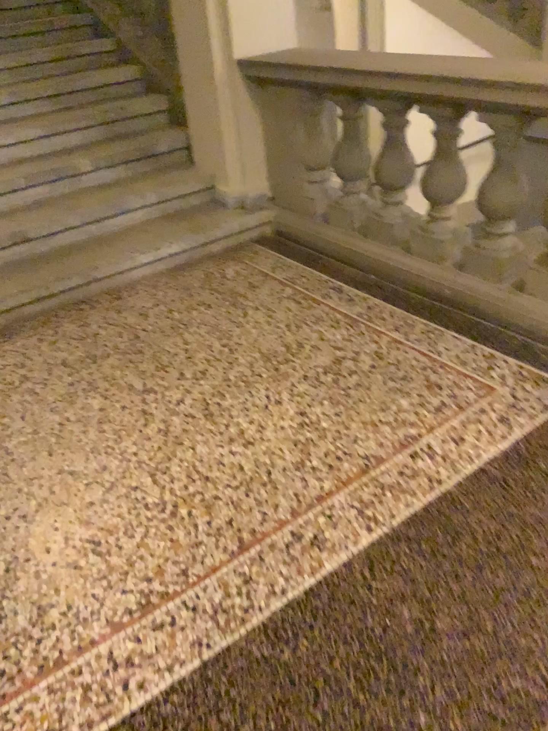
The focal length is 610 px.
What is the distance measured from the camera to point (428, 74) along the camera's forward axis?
2.14 metres

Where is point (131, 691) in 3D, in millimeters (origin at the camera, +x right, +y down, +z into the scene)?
(-292, 689, 1258)

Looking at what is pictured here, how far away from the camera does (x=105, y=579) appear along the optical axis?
1501mm

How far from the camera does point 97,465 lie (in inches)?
73.4

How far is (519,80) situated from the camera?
1.92 m

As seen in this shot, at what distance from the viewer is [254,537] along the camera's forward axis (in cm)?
158

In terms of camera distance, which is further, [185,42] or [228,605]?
[185,42]

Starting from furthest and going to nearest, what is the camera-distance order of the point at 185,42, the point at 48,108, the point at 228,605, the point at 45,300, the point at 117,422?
the point at 48,108, the point at 185,42, the point at 45,300, the point at 117,422, the point at 228,605

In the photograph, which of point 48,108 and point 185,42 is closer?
point 185,42

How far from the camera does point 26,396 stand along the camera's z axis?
2219mm

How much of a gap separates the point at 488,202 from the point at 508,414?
33.0 inches

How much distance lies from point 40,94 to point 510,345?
3.10 m

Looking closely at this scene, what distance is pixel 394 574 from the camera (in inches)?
56.9

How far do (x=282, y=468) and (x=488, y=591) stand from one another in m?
0.64

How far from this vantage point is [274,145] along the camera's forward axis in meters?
3.07

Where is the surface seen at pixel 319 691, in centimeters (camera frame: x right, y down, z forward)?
(9, 67, 122)

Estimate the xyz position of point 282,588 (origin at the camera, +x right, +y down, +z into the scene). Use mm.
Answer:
(23, 544, 1438)

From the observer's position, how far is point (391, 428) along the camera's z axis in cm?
189

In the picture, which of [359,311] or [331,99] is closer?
[359,311]

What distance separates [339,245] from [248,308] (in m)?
0.61

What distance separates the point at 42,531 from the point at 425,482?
3.46ft

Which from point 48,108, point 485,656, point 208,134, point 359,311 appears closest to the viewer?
point 485,656

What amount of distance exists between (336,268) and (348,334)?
2.06 ft
